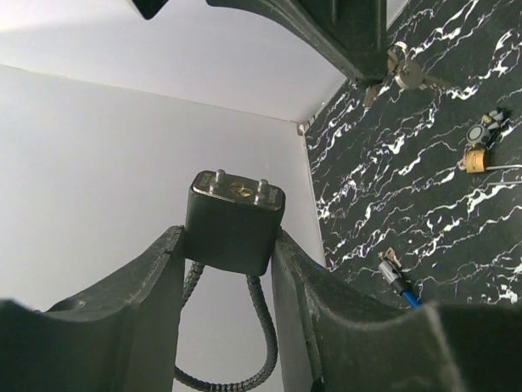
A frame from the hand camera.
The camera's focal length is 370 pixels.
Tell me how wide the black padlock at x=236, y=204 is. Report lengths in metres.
About 0.033 m.
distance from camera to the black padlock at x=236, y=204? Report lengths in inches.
Around 4.9 in.
